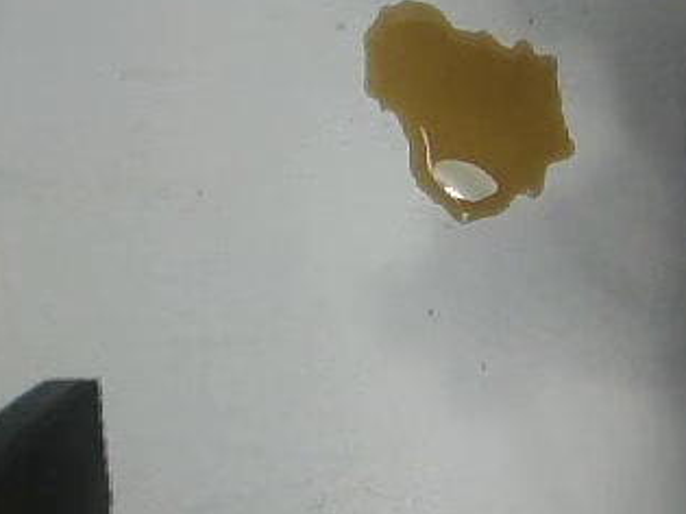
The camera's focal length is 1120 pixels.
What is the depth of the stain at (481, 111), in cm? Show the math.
True size ≈ 6.5 cm
Edges: (422, 3), (527, 195)
Size in the image = √((527 − 422)² + (195 − 3)²) = 219 px
Distance from the camera = focal length × true size ÷ size in the image = 1120 × 6.5 ÷ 219 = 33.2 cm
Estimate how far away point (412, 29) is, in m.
0.31
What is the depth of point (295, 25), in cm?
29.4
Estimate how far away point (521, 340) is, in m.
0.34
